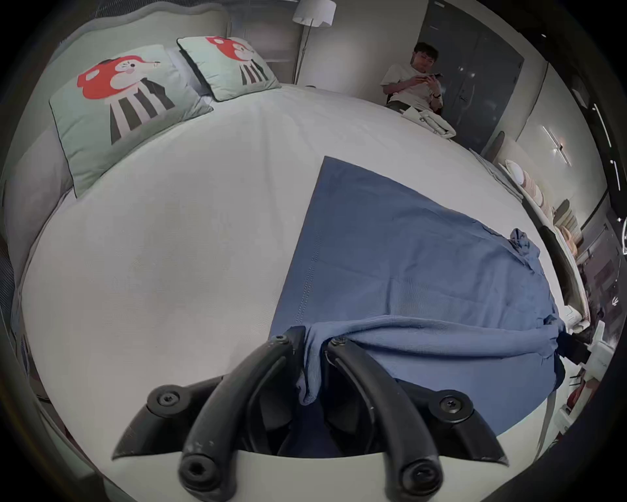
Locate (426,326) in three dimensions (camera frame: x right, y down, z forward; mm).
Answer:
(92, 62, 127)

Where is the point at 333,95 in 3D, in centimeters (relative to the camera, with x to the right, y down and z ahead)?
(9.5, -75.1, 69.2)

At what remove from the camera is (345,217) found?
0.19 m

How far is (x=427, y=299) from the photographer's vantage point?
15.2 centimetres

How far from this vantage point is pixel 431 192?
0.889ft

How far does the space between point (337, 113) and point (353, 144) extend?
9.90 inches

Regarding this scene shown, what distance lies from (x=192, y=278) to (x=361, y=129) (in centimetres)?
46.9

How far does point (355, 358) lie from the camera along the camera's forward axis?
7.2cm

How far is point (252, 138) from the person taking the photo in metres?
0.28

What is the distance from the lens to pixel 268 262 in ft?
0.50

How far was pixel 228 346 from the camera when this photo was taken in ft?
0.36

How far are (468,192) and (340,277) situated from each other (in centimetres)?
41.8

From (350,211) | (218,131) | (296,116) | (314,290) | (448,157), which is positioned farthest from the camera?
(448,157)

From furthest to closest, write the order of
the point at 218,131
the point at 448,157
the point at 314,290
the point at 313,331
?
the point at 448,157 → the point at 218,131 → the point at 314,290 → the point at 313,331

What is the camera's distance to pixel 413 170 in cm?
30.7

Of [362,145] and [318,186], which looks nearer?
[318,186]

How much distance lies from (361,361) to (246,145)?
0.32 m

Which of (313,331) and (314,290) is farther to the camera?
(314,290)

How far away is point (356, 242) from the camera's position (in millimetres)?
176

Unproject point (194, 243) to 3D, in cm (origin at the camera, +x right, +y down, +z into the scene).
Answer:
(-11.1, -0.7, 15.0)

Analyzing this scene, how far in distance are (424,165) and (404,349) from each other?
0.38 metres

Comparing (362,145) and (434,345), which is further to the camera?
(362,145)

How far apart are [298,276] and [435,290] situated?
136 millimetres
